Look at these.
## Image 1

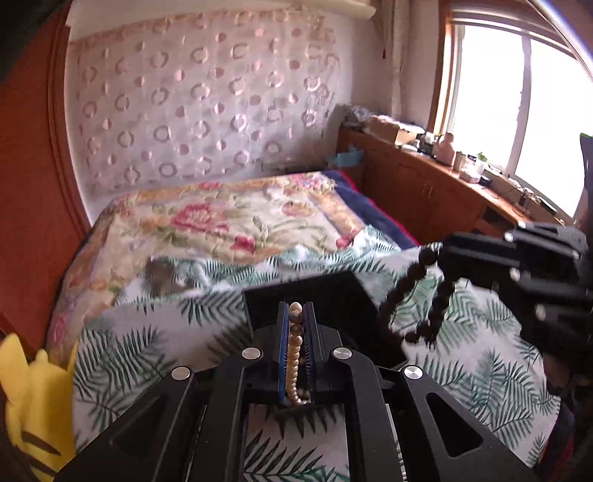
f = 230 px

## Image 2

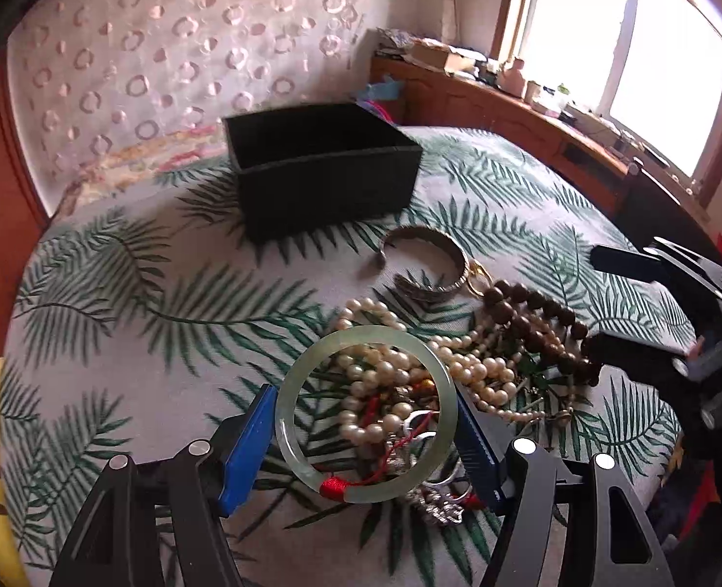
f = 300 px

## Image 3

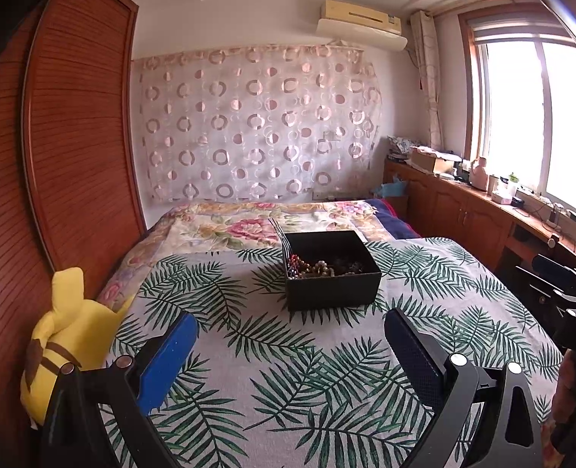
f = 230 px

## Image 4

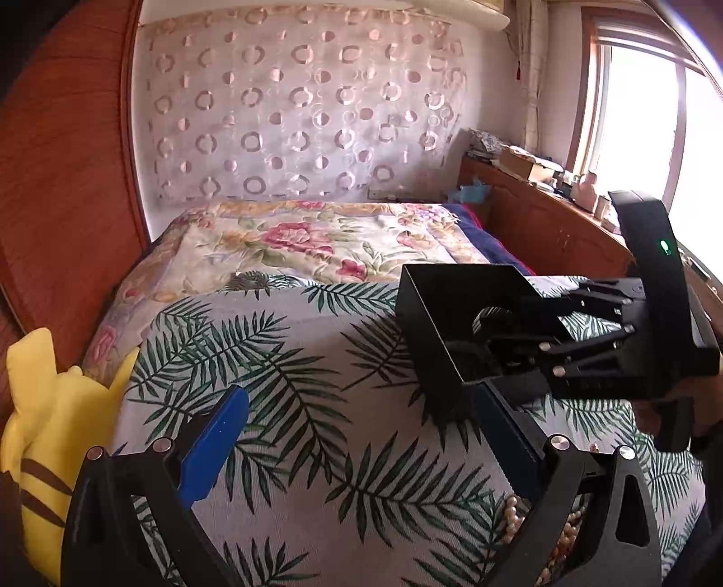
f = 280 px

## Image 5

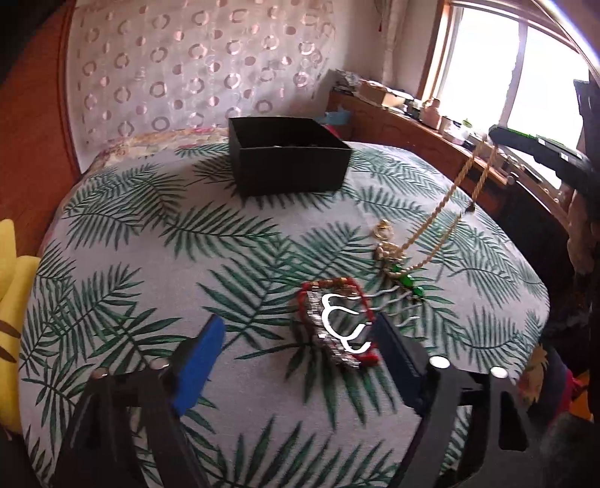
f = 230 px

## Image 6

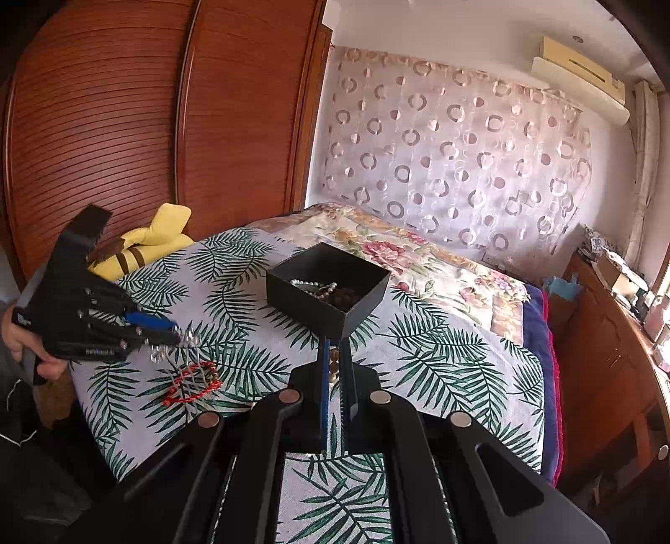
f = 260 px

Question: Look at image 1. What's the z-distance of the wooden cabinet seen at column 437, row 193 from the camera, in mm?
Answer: 1206

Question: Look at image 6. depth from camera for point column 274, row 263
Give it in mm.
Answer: 464

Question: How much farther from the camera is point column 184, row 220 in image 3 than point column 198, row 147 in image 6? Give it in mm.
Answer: 423

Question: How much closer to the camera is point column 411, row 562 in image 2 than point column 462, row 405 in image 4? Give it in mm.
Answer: 80

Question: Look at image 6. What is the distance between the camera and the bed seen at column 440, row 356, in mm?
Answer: 320

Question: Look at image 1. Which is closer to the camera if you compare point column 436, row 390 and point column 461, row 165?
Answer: point column 436, row 390

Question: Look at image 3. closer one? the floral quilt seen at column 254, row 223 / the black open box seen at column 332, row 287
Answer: black open box

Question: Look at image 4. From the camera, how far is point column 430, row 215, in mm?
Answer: 1282

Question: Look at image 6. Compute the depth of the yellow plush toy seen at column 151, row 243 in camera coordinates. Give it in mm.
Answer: 602

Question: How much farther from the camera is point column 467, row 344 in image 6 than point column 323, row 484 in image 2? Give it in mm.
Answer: 258

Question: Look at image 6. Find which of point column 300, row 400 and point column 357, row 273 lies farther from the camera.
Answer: point column 357, row 273

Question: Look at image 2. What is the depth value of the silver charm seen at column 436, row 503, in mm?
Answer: 99

